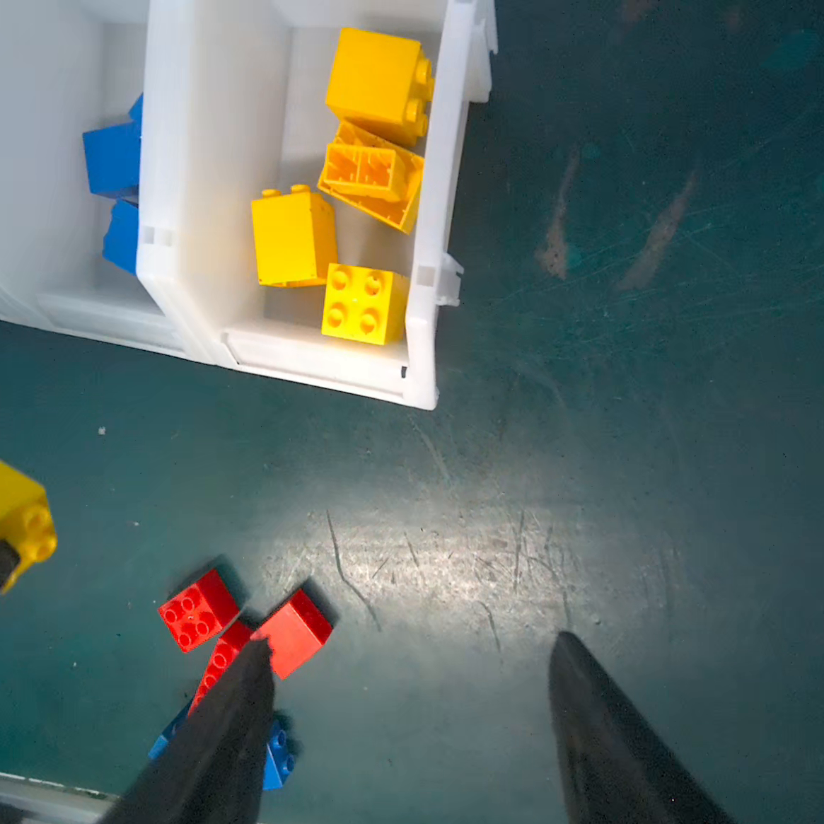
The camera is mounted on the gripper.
Sweeping left in the camera image, does the gripper travel away from or toward the red lego @ (196, 614)?
Options: toward | away from
toward
Sorting the blue brick @ (122, 237) and the red lego @ (196, 614) by pixel row counted from the top, largest first, which ends up first in the list: the blue brick @ (122, 237) or the red lego @ (196, 614)?
Options: the red lego | the blue brick
the red lego
To put the red lego @ (196, 614) dead centre, is aiming the camera a bit more to the right the correct fix?
Options: yes | no
no
If the camera pans left, will the blue brick @ (122, 237) drift toward the middle of the frame?
Options: no | yes
yes
